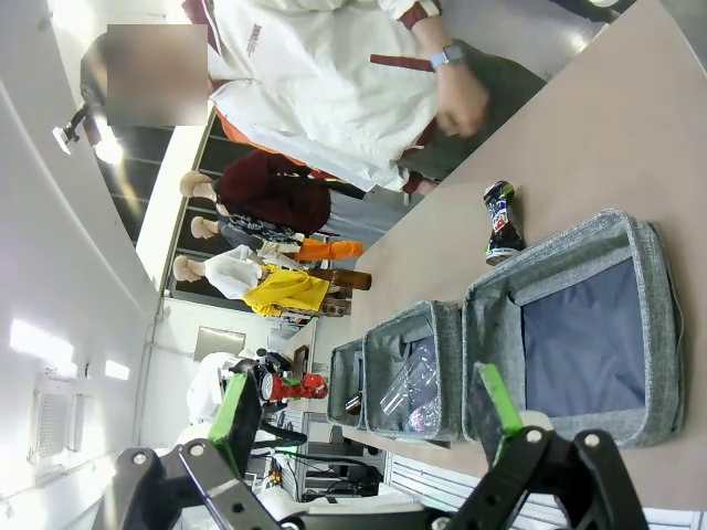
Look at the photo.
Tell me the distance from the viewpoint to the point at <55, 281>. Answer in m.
2.32 m
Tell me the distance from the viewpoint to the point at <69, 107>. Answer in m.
2.05 m
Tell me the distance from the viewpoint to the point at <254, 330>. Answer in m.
5.83 m
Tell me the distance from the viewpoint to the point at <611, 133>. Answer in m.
0.41 m
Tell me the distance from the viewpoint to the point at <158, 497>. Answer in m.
0.09 m
